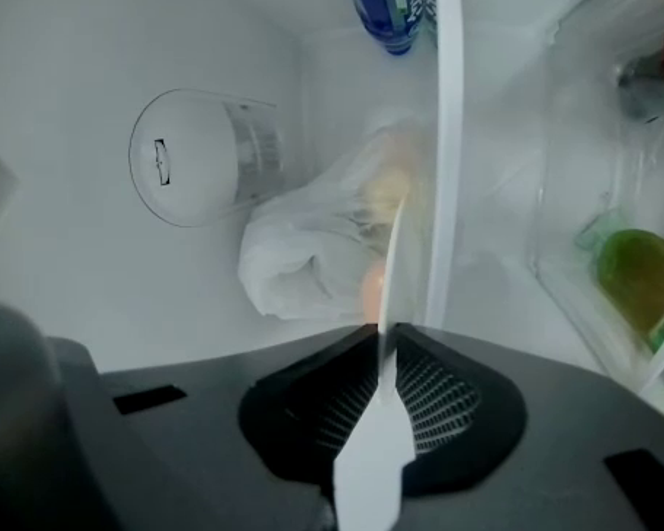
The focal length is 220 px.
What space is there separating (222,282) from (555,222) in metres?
0.490

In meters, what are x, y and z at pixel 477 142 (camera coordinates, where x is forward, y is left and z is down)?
(0.244, -0.212, -0.180)

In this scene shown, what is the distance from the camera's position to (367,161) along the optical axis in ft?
0.806

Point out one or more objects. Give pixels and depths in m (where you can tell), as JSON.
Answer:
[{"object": "crumpled white plastic bag", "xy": [298, 251], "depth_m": 0.213}, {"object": "egg", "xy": [374, 285]}, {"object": "thin white plate", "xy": [374, 469]}, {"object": "white-edged glass shelf", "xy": [438, 73]}]

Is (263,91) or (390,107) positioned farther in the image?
(390,107)

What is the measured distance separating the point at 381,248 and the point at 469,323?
0.481ft

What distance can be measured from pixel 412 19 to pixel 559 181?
1.070 ft

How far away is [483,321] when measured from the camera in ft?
0.770

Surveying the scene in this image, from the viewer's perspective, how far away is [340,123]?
11.95 inches

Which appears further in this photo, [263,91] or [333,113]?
[333,113]

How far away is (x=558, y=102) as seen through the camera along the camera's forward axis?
0.157m

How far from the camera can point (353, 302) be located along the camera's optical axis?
0.809 ft

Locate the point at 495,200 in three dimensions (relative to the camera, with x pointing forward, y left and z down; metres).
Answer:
(0.274, -0.256, -0.096)

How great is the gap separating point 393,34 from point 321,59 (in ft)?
0.535

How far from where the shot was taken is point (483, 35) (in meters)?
0.156

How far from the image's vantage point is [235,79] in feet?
0.619

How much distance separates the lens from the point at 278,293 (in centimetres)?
21.6

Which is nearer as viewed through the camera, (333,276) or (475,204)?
(333,276)
